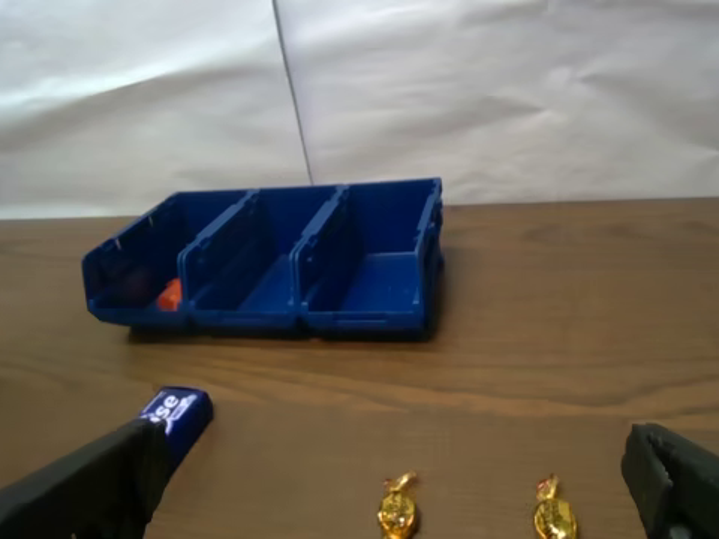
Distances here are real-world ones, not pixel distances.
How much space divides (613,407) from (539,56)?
36.8 centimetres

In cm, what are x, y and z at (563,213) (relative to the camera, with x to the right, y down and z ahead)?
(23.6, -6.5, 54.6)

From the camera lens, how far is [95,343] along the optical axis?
18.52 inches

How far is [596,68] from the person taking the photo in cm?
48.5

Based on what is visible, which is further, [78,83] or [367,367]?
[78,83]

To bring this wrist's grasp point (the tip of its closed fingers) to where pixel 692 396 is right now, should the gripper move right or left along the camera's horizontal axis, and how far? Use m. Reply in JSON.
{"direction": "right", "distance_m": 0.205}

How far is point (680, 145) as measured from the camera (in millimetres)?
498

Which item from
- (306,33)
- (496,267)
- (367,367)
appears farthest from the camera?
(306,33)

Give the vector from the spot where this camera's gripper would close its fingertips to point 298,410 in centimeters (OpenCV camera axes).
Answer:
(-5.1, 6.8, 25.0)

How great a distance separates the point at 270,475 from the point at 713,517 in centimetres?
27.4

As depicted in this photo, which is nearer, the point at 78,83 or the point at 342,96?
the point at 342,96

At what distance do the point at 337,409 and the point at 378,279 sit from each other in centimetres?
16.3

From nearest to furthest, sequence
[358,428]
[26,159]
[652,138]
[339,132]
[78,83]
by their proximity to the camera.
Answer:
[358,428] < [652,138] < [339,132] < [78,83] < [26,159]

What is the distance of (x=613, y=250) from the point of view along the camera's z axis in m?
0.459

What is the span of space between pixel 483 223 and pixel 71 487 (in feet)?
1.711

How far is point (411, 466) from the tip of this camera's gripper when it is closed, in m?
0.213

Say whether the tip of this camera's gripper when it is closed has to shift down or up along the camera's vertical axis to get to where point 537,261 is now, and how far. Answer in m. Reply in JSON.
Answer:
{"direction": "up", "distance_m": 0.039}

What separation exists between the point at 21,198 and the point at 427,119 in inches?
25.84

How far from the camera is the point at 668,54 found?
1.510 ft

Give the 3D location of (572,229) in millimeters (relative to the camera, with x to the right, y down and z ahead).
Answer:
(229, -43, 508)

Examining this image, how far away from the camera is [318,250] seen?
0.413 m

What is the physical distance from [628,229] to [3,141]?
855 mm

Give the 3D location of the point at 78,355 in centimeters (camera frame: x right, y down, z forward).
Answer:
(-24.9, 7.7, 45.8)

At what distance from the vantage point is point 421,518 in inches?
10.29

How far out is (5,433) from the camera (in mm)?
383

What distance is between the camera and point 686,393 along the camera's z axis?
29.8 cm
